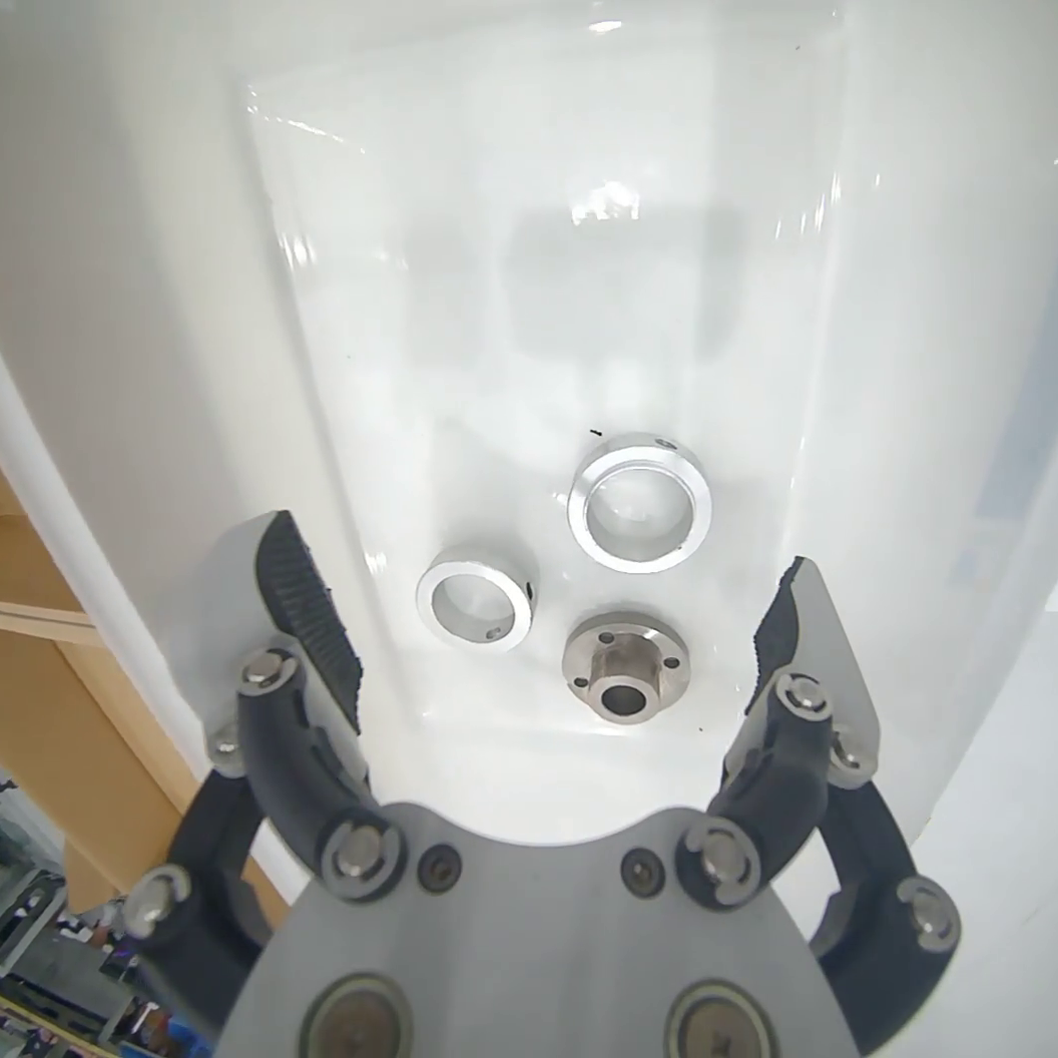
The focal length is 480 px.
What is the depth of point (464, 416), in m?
0.17
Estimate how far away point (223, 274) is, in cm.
16.5
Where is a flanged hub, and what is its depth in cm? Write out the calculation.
Location: (618, 662)
Opposite edges: (596, 617), (656, 714)
Span in the image = √((656 − 596)² + (714 − 617)²) = 114 px
Real span ≈ 4.7 cm
Depth = focal length × real span / span in the image = 480 × 4.7 / 114 = 19.8 cm
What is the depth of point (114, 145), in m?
0.14
